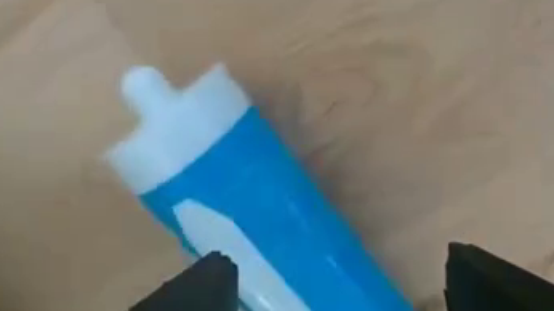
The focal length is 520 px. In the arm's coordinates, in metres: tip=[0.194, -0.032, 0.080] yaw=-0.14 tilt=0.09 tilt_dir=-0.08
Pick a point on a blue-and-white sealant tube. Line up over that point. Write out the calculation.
Blue-and-white sealant tube: at (208, 169)
Going straight down, the gripper lands at: (292, 132)
Error right in the picture: about -0.029 m
Error up in the picture: about 0.001 m
Picture right, in the arm's axes = (cos(yaw), sin(yaw)) = (cos(-0.14), sin(-0.14)) = (0.990, -0.140)
Picture up, in the arm's axes = (-sin(yaw), cos(yaw)) = (0.140, 0.990)
Move = error right * picture right + error up * picture up = -0.029 * (0.990, -0.140) + 0.001 * (0.140, 0.990) = (-0.029, 0.005) m
New position = tip + move = (0.194, -0.032) + (-0.029, 0.005) = (0.165, -0.027) m
Length of the move = sqrt((-0.029)^2 + 0.005^2) = 0.029 m
Lined up before the move (within 0.02 m)? 0.029 >= 0.02, so no
